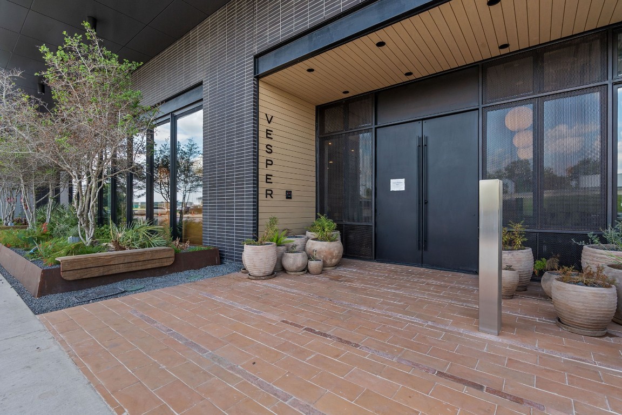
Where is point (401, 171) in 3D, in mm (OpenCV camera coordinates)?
(1616, -651, 5293)

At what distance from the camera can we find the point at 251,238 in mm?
5105

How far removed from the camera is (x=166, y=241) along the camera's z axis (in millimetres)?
5215

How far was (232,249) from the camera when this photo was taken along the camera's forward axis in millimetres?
5410

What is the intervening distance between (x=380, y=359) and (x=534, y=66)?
444 cm

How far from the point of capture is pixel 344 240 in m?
6.01

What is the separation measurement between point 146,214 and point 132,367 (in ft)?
21.6

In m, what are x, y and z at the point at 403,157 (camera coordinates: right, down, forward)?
(1.64, -0.89, 5.28)

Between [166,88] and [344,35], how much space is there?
495cm

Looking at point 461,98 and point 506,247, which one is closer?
point 506,247

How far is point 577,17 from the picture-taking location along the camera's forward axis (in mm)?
3424

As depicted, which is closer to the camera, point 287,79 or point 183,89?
point 287,79

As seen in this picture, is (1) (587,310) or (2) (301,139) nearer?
(1) (587,310)

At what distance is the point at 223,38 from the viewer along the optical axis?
5676 mm

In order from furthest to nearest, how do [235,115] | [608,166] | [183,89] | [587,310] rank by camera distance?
[183,89] > [235,115] > [608,166] > [587,310]

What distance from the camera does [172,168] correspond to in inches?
272

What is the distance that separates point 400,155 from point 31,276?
5697mm

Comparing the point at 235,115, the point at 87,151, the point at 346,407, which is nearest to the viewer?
the point at 346,407

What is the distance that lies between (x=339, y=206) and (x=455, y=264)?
237 cm

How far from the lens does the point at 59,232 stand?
648 centimetres

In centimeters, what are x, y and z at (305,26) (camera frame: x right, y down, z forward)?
(-8, -268, 438)

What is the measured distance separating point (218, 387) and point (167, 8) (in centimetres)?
647

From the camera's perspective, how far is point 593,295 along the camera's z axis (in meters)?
2.35
